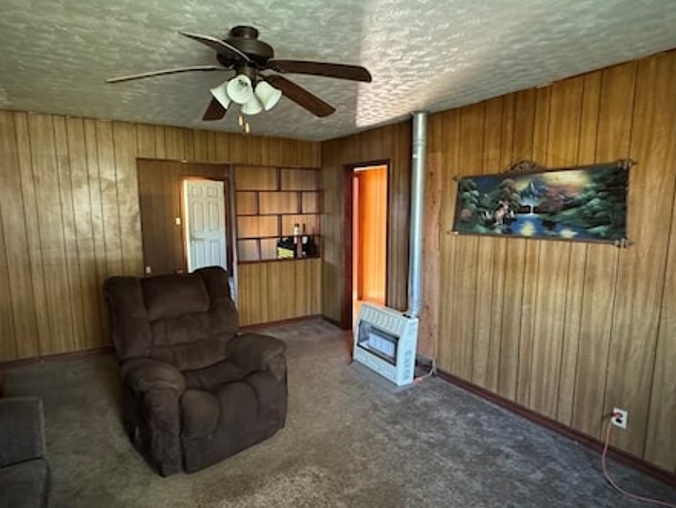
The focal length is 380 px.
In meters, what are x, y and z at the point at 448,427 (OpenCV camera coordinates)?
(0.78, 1.25, 2.78)

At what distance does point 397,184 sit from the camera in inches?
159

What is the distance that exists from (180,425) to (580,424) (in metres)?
2.59

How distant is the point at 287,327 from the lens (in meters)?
5.00

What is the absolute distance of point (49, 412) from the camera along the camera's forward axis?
9.05ft

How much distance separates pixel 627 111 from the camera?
2.42 meters

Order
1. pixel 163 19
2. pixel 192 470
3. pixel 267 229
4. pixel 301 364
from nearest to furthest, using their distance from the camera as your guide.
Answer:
pixel 163 19 → pixel 192 470 → pixel 301 364 → pixel 267 229

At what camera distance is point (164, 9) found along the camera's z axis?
166 centimetres

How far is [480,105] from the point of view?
3.21 meters

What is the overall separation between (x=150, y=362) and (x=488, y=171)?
2.85m

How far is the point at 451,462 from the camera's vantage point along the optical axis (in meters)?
2.38

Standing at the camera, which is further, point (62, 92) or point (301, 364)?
point (301, 364)

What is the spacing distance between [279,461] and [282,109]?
279 centimetres

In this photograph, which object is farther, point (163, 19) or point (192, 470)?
point (192, 470)

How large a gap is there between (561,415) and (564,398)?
13cm

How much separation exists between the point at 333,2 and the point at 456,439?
2648 millimetres

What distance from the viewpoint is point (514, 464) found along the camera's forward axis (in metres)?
2.40

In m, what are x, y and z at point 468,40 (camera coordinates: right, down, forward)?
(0.66, -1.10, 2.09)

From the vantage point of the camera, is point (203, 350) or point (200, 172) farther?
point (200, 172)

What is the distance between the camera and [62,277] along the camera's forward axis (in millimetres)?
3684

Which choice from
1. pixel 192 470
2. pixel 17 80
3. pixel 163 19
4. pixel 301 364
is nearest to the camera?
pixel 163 19

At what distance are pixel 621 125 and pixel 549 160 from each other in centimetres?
43

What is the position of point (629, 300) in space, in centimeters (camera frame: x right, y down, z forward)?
(174, 28, 244)
